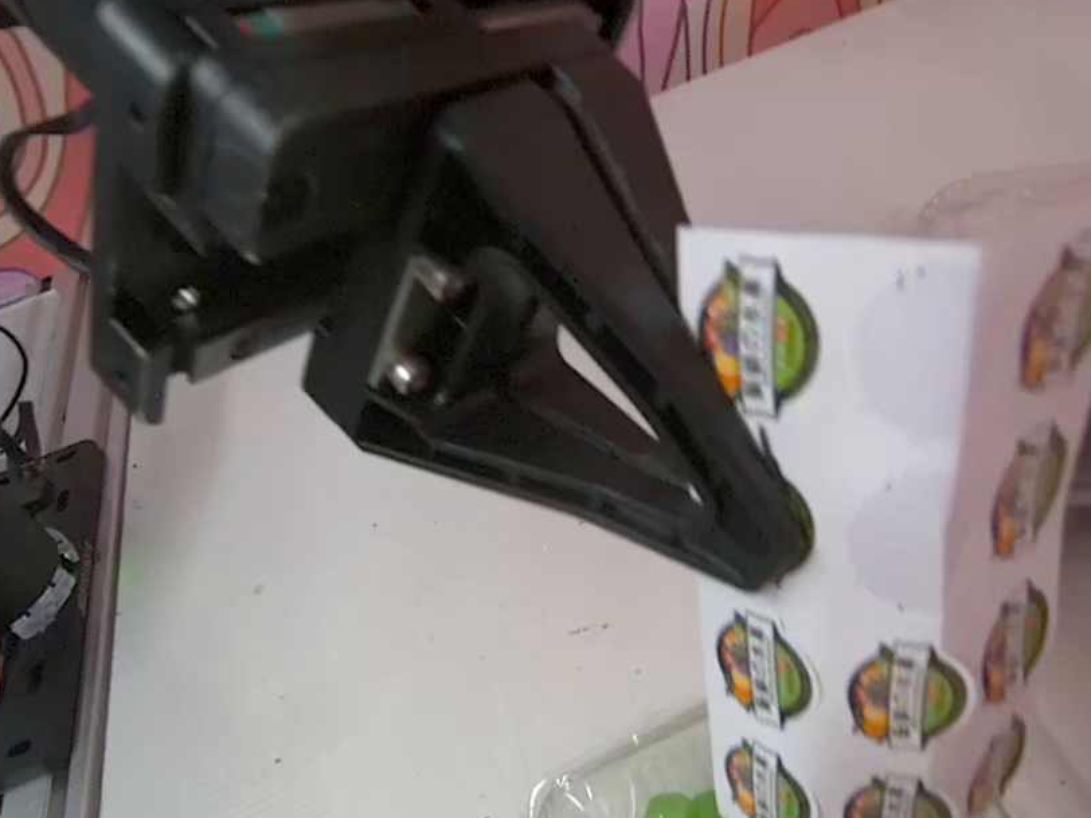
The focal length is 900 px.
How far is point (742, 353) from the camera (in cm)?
14.0
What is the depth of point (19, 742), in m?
0.395
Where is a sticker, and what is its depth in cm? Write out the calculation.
Pixel: (907, 688)
Edge pixels: (866, 659), (939, 732)
Apparent size = sqrt((939 - 866)^2 + (732 - 659)^2) = 103 px
Real size: about 1.7 cm
Depth = focal length * real size / apparent size = 900 * 1.7 / 103 = 14.9 cm
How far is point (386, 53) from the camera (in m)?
0.123
